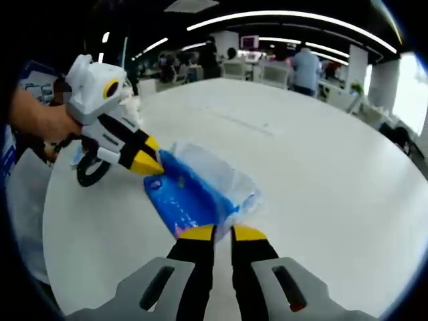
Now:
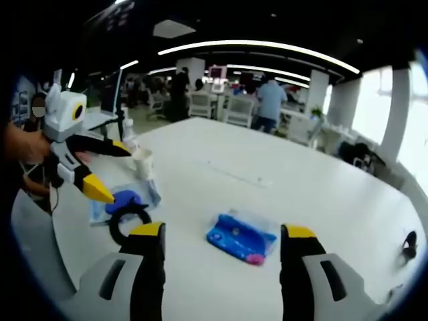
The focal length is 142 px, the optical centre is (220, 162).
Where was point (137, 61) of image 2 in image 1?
[167, 39]
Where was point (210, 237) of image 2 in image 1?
[147, 184]
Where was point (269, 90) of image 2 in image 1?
[303, 59]
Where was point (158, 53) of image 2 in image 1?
[187, 28]
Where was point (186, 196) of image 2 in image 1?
[157, 139]
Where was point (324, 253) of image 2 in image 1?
on the gripper
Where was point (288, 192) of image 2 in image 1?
[305, 147]
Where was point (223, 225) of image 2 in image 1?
[167, 168]
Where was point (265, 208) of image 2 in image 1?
[258, 160]
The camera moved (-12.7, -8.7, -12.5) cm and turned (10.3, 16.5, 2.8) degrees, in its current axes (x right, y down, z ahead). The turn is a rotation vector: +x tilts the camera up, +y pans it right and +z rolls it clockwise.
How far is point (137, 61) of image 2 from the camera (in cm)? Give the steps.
Match in image 1: (167, 39)
Lens distortion: too large to triangulate
Depth by eye ~ 394.8 cm
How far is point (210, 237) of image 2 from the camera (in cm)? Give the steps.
Match in image 1: (147, 184)
Lens distortion: too large to triangulate
Depth by eye ~ 26.0 cm
